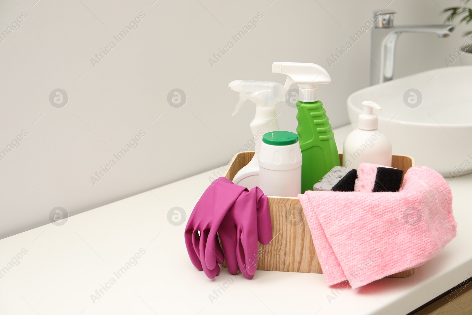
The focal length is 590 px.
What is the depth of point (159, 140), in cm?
129.2
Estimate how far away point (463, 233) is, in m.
1.05
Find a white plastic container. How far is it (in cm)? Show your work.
Pixel: (367, 141)
Edge pixels: (357, 168), (372, 101)
Apparent size = √((372 - 357)² + (168 - 101)²) = 69 px
Actual size ≈ 12.0 cm
Distance = focal length × actual size / apparent size = 590 × 12.0 / 69 = 102.6 cm
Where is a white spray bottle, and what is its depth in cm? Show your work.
Pixel: (259, 122)
Edge pixels: (250, 188), (263, 81)
Apparent size = √((263 - 250)² + (188 - 81)²) = 108 px
Actual size ≈ 19.1 cm
Distance = focal length × actual size / apparent size = 590 × 19.1 / 108 = 104.3 cm
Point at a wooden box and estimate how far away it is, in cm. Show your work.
Pixel: (295, 227)
Edge pixels: (223, 263), (413, 165)
Apparent size = √((413 - 223)² + (263 - 165)²) = 214 px
Actual size ≈ 34.7 cm
Distance = focal length × actual size / apparent size = 590 × 34.7 / 214 = 95.7 cm
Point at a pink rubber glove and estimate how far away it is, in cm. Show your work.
Pixel: (209, 225)
Edge pixels: (198, 269), (223, 177)
Apparent size = √((223 - 198)² + (269 - 177)²) = 95 px
Actual size ≈ 15.2 cm
Distance = focal length × actual size / apparent size = 590 × 15.2 / 95 = 94.4 cm
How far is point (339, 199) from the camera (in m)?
0.92
